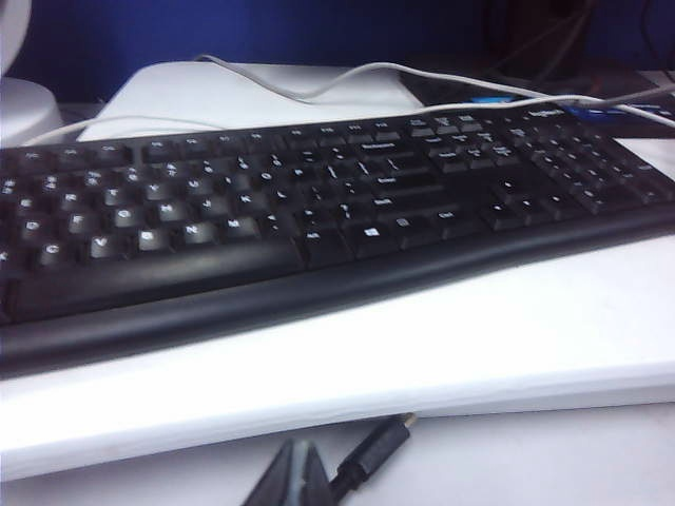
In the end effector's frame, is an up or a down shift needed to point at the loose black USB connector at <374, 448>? down
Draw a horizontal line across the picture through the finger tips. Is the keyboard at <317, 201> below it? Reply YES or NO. NO.
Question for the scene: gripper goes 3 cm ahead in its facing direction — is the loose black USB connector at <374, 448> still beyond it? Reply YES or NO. YES.
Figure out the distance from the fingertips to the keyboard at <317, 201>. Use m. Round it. 0.16
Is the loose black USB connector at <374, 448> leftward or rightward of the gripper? right
